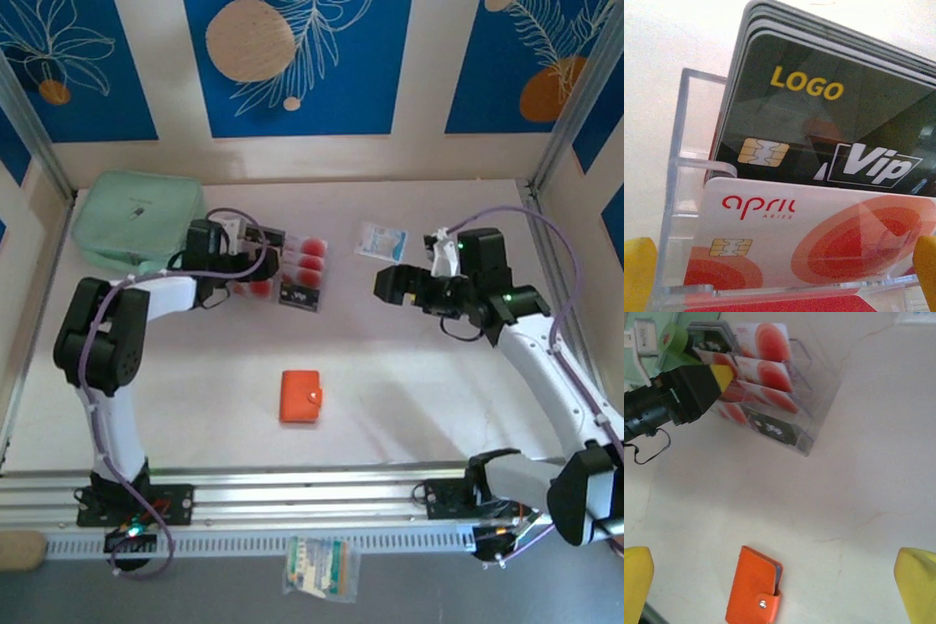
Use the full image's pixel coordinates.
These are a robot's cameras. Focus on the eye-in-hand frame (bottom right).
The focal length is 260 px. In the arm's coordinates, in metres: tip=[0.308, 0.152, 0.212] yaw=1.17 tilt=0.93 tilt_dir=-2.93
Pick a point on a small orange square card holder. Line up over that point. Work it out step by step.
Small orange square card holder: pixel (752, 588)
Spot straight below the gripper: (898, 542)
Error right in the picture ≈ -0.177 m
Error up in the picture ≈ -0.062 m
Picture right, in the arm's axes = (cos(yaw), sin(yaw)) = (cos(1.17), sin(1.17)) = (0.390, 0.921)
Picture up, in the arm's axes = (-sin(yaw), cos(yaw)) = (-0.921, 0.390)
Move = error right · picture right + error up · picture up = -0.177 · (0.390, 0.921) + (-0.062) · (-0.921, 0.390) = (-0.012, -0.187) m
Goal = tip + move = (0.308, 0.152) + (-0.012, -0.187) = (0.296, -0.035) m
Length of the move = √((-0.012)² + (-0.187)²) = 0.187 m
Lined up before the move (within 0.02 m)? 0.187 ≥ 0.02, so no
